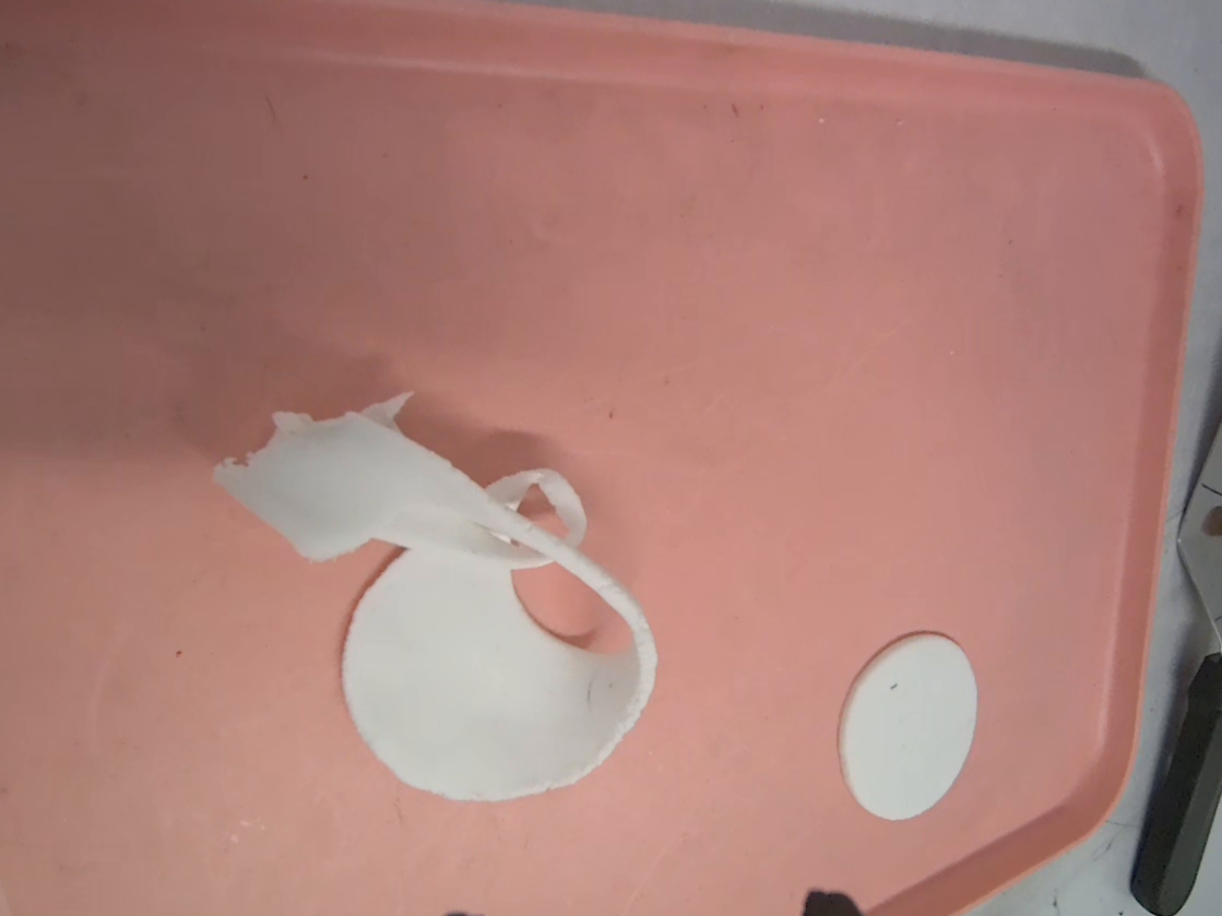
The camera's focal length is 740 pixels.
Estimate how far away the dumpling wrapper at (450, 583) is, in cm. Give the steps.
Physical size ≈ 9.9 cm
Opposite edges: (355, 413), (564, 785)
Size in pixels = √((564 − 355)² + (785 − 413)²) = 427 px
Distance from the camera = focal length × physical size / size in pixels = 740 × 9.9 / 427 = 17.2 cm
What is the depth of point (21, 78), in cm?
12.5
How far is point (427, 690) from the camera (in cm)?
17.7
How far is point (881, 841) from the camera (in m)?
0.271
